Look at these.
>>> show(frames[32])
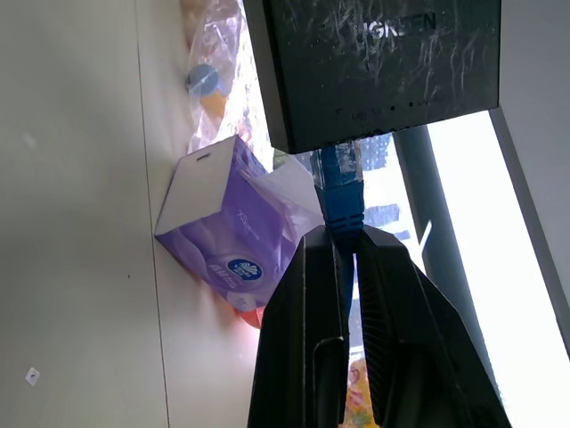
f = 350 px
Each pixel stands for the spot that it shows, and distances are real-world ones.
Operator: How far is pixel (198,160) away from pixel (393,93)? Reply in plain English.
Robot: ~9.2 inches
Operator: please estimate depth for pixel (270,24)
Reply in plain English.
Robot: Pixel (270,24) sits about 2.4 inches away.
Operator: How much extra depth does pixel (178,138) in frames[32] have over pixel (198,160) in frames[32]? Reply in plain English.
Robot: by 1.7 inches
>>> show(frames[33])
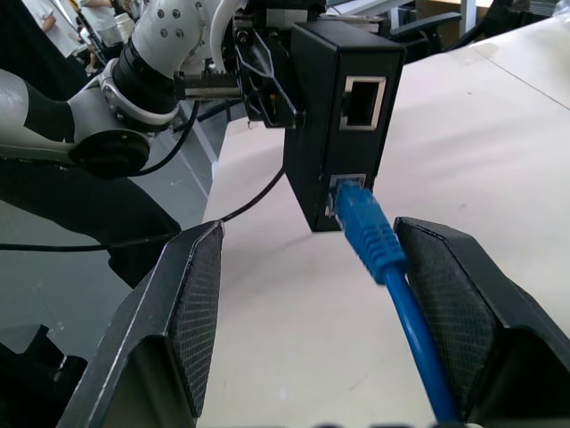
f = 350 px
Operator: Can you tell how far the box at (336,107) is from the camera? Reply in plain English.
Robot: 3.9 inches from the camera.
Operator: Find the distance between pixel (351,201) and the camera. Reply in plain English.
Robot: 4.1 inches.
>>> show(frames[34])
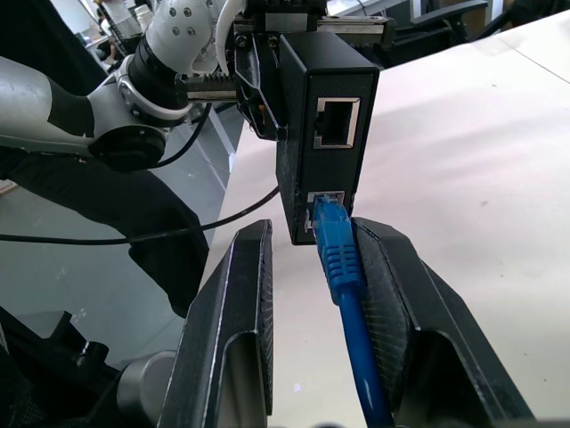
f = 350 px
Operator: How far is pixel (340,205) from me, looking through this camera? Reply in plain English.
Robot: About 4.4 inches.
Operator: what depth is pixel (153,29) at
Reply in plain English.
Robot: It's about 9.2 inches away.
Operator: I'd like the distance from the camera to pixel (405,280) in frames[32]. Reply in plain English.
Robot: It's about 2.7 inches away.
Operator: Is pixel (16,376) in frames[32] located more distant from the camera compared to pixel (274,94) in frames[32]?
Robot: yes
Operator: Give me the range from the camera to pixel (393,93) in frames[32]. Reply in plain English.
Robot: Approximately 2.7 inches.
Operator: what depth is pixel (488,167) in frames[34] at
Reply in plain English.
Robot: It's 12.2 inches away.
